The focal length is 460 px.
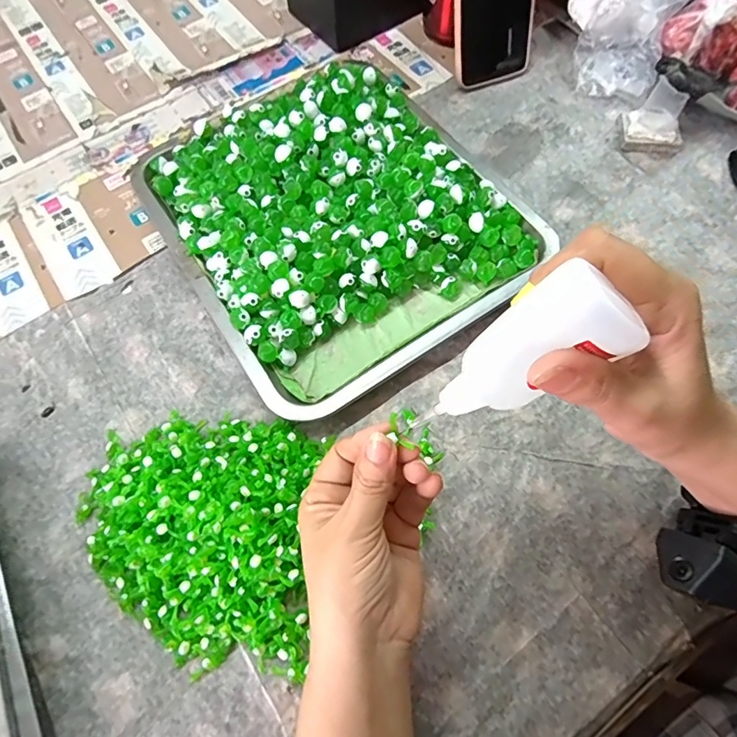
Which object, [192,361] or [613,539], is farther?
[192,361]

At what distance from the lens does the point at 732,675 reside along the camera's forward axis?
1.109ft

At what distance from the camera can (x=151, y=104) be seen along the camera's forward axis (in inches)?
18.79

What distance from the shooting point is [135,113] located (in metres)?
0.472

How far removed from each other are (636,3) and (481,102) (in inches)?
6.11

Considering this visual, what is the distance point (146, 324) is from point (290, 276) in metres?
0.130

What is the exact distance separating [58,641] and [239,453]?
154 millimetres

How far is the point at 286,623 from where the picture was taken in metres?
0.275

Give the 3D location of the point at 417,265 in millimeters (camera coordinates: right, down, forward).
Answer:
(38, -80, 356)

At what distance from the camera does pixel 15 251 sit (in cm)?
41.1

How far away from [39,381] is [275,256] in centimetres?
20.8

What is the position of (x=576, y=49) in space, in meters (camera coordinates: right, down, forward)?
(0.206, -0.317, 0.458)

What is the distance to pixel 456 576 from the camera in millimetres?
289

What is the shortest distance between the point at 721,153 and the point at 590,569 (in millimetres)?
385

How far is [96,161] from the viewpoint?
17.68 inches

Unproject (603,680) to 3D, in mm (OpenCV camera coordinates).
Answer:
(134, 178, 263)

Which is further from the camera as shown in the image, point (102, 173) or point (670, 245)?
point (102, 173)

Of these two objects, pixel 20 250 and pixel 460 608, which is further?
pixel 20 250

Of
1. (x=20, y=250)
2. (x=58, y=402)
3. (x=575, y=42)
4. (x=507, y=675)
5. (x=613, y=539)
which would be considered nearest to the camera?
(x=507, y=675)

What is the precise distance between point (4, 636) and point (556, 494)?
345 mm

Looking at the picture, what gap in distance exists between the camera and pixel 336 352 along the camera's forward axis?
0.355 metres

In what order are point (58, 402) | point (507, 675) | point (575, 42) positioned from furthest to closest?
point (575, 42) > point (58, 402) > point (507, 675)

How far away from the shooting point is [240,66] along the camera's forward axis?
19.52 inches
